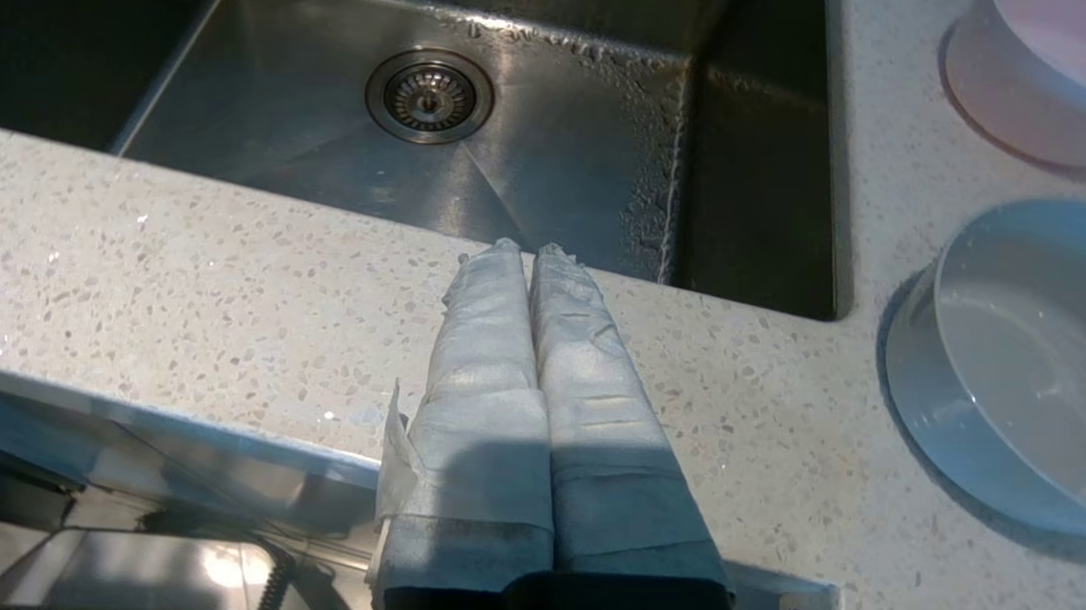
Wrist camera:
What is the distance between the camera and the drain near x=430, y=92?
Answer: 23.3in
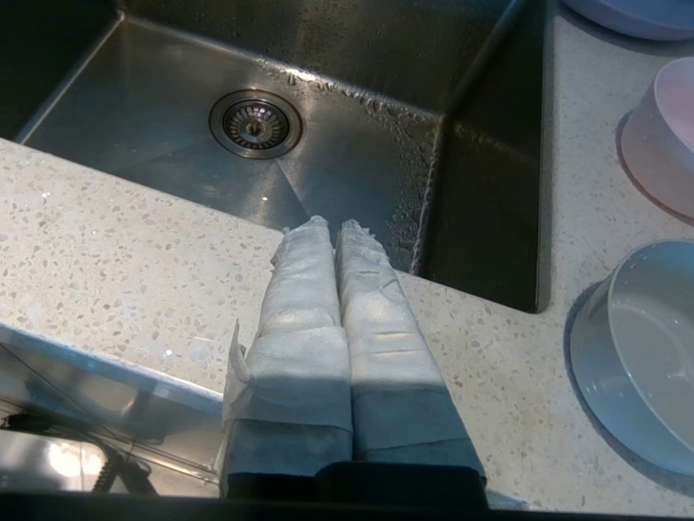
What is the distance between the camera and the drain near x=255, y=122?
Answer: 23.6in
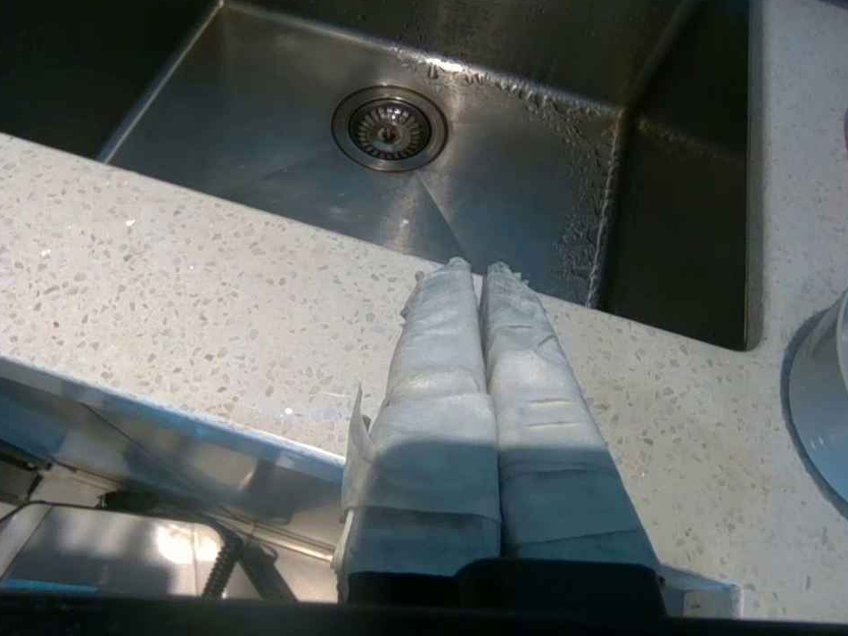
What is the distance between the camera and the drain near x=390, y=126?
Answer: 23.3in
